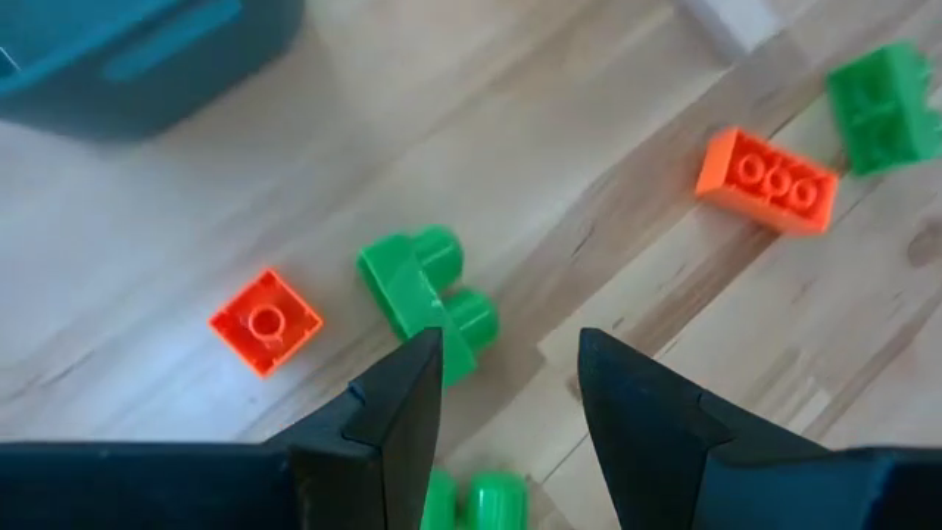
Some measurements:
**Where, right or left, would the green block at (877, 89) be in a top-bottom flipped copy of the picture?**
right

**When passing the green block at (877, 89) over to the red-orange cube at (267, 323), does the object travel rightward in the photo?**
no

**To get the red-orange cube at (267, 323) more centred, should the arm rotate the camera a bit left?**
yes

